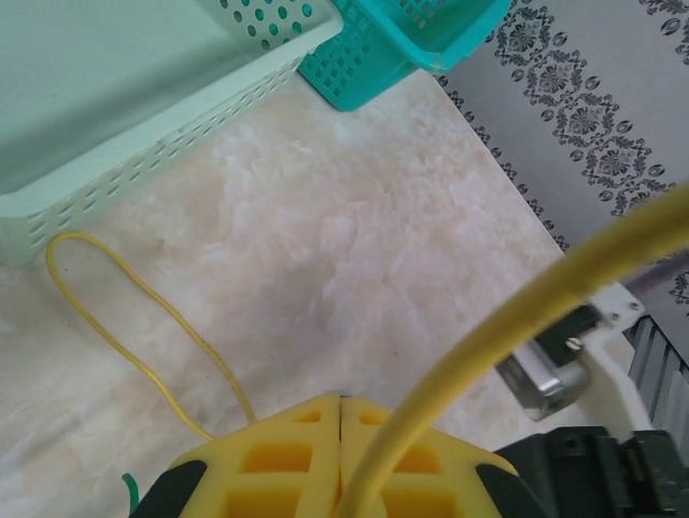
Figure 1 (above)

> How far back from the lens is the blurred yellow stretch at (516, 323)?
3.9 centimeters.
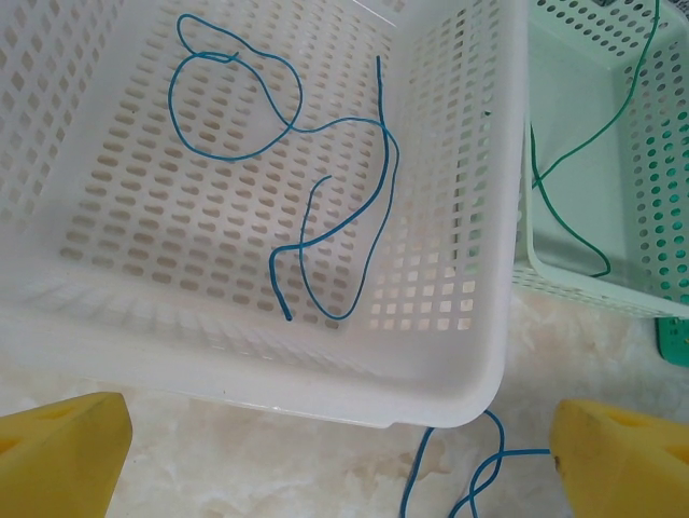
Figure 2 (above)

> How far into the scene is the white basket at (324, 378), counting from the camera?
17.2 centimeters.
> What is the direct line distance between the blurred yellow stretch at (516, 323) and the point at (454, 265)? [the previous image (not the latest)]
35.3 centimeters.
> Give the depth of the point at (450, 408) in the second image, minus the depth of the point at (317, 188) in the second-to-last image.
-14.0 centimeters.
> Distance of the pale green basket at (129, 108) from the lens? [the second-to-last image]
27.2 centimeters.
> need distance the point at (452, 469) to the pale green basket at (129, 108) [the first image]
28.9 centimeters.
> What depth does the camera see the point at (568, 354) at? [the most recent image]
39.0 centimeters.
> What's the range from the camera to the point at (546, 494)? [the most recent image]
34.5 centimeters.
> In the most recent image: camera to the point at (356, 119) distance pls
32.6 centimeters.
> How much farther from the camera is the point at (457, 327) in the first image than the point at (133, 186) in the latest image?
10.7 centimeters.
